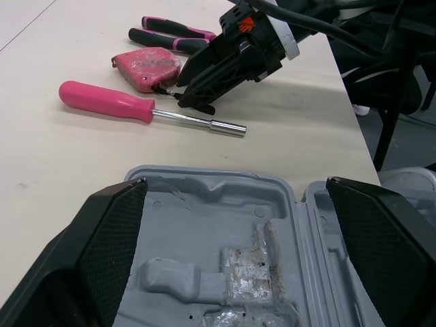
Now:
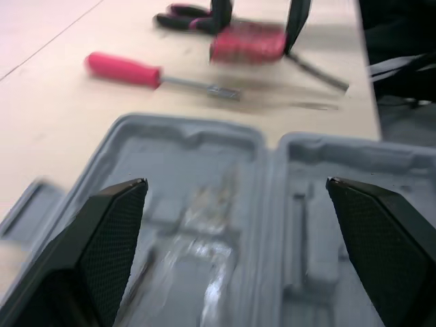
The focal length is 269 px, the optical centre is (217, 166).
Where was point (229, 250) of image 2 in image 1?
[282, 321]
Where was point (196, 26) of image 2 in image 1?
[179, 47]
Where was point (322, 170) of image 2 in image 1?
hidden
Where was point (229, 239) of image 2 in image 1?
[281, 309]
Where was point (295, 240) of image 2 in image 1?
[344, 302]
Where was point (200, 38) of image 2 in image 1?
[183, 58]
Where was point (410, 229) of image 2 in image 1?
on the gripper
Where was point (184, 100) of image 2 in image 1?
[186, 138]
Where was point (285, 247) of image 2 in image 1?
[337, 311]
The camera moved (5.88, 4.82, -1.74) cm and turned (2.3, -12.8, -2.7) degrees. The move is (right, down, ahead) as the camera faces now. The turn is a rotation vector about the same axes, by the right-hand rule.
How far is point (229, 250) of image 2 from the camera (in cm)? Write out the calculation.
In image 1: (282, 321)
Lens distortion: small
Corrected for the turn = (282, 321) rotated by (-2.3, 12.8, 2.7) degrees = (344, 354)
Shift in x = 344 - 229 = 115 px
Pixels from centre = 344 - 217 = 127 px
Depth = (focal length * move right - pixels from centre * move ahead) / shift = (269 * 5.88 - 127 * (-1.74)) / 115 = (1581.72 - (-220.98)) / 115 = 1802.7 / 115 = 15.7 cm
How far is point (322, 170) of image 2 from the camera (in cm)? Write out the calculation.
In image 1: hidden, so can't triangulate
Estimated depth: about 18.4 cm
